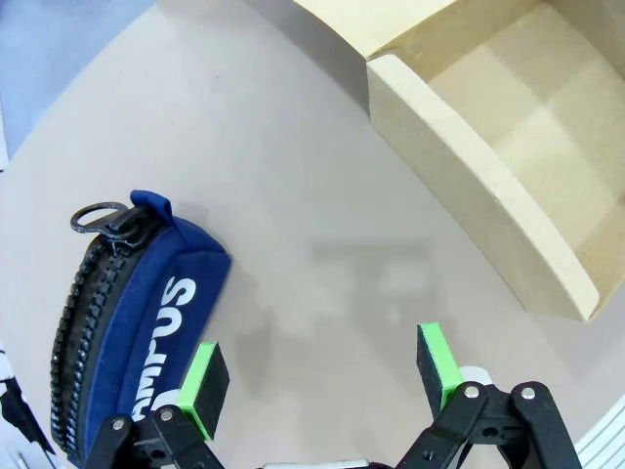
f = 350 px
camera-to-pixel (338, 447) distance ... 0.234 m.
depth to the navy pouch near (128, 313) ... 0.179 m.
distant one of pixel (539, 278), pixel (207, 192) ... Pixel (207, 192).
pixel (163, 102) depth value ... 0.289 m.
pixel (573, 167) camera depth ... 0.226 m.
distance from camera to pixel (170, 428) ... 0.088 m.
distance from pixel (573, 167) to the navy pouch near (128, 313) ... 0.332 m.
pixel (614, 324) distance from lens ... 0.208 m.
